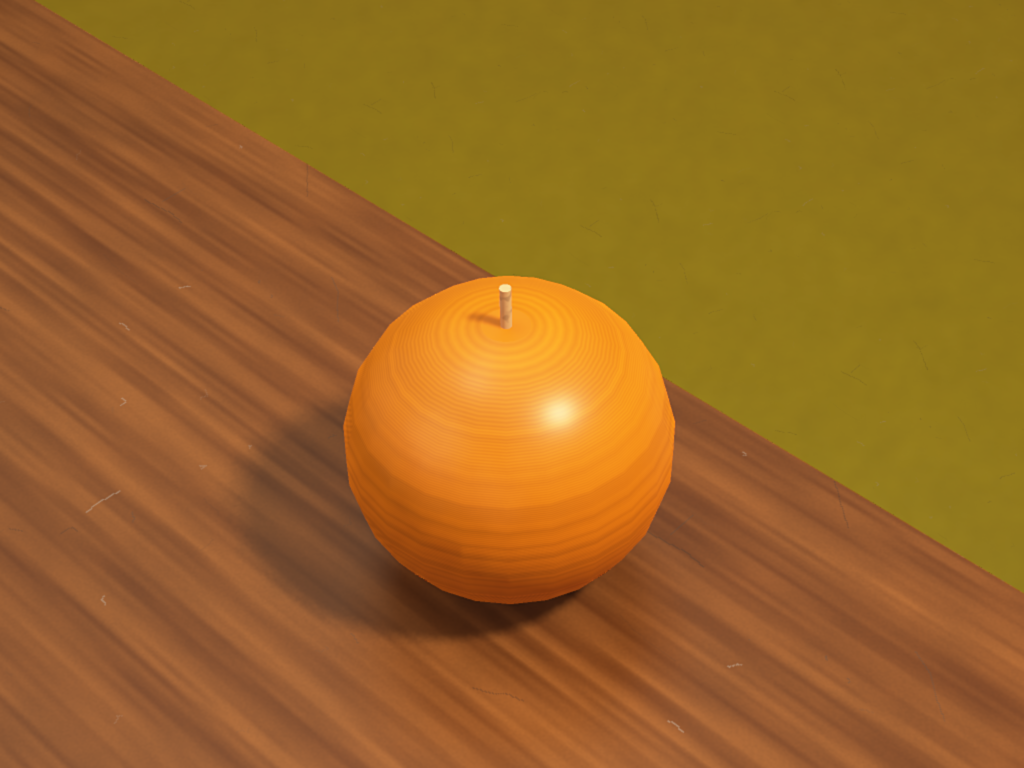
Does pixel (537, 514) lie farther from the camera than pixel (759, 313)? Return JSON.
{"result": false}
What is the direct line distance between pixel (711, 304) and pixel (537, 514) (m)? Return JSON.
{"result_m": 1.374}
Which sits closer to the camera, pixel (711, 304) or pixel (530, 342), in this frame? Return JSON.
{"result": "pixel (530, 342)"}
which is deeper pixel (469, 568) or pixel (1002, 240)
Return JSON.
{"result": "pixel (1002, 240)"}
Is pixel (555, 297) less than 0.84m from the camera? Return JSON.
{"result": true}
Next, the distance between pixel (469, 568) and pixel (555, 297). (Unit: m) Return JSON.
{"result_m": 0.061}
